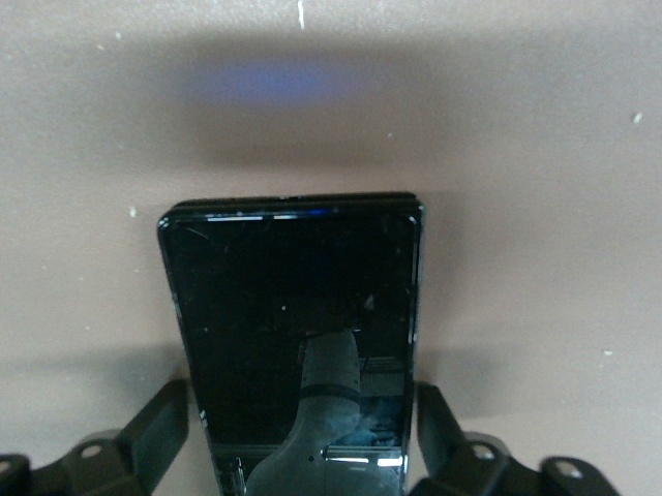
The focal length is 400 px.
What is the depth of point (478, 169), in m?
0.109
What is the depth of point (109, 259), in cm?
11.9
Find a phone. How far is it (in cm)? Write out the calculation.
Pixel: (295, 289)
Edges: (184, 344), (414, 344)
Apparent span = 414 - 184 = 230 px
Physical span ≈ 7.0 cm
Depth = focal length * physical span / apparent span = 400 * 7.0 / 230 = 12.2 cm
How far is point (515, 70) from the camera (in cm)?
9.8
